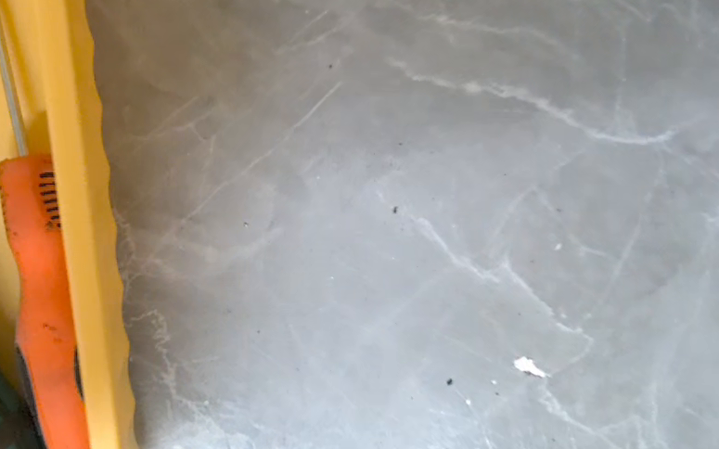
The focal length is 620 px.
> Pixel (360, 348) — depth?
19.5 centimeters
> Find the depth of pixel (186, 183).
17.9 centimeters
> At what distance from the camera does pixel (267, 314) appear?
18.8 centimeters
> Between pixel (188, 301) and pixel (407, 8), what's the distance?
10.3 centimeters
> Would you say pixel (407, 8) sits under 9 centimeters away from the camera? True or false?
false
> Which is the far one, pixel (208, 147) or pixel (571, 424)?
pixel (571, 424)
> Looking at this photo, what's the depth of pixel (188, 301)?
18.3 centimeters
